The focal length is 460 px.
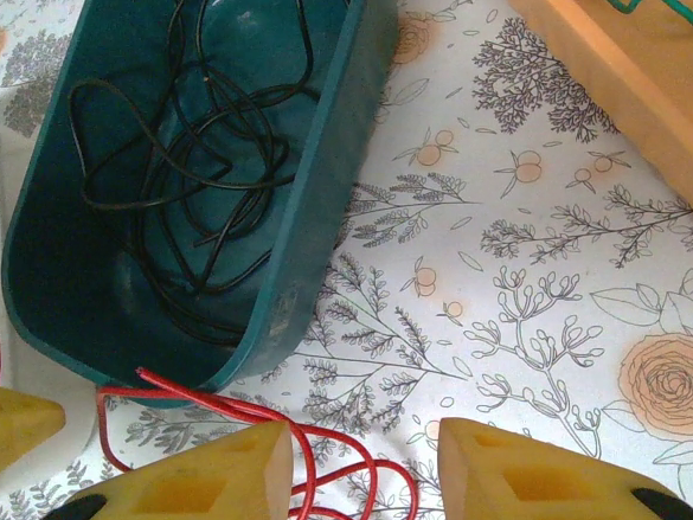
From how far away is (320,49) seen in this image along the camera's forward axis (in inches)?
10.13

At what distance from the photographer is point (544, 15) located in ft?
0.568

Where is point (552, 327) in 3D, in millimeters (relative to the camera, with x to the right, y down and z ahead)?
(87, 28, 191)

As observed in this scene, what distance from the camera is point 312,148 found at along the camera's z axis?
175mm

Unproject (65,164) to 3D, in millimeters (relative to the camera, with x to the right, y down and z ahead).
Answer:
(-150, -51, 250)

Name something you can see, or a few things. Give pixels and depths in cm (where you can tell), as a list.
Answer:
- green cable (680, 7)
- teal plastic tray (321, 209): 19.9 cm
- floral tabletop (511, 278): 20.1 cm

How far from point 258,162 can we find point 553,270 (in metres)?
0.165

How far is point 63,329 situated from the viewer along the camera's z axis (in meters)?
0.238

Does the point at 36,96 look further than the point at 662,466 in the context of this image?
Yes

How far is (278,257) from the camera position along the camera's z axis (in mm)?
172

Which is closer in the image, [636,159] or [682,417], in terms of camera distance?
[682,417]

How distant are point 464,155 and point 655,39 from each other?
0.090 metres

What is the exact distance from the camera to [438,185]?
0.727 feet

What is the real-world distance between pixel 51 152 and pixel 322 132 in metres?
0.160

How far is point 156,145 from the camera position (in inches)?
9.73

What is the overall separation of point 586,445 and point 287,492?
0.467 feet

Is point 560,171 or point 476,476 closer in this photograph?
point 476,476

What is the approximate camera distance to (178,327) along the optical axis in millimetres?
263
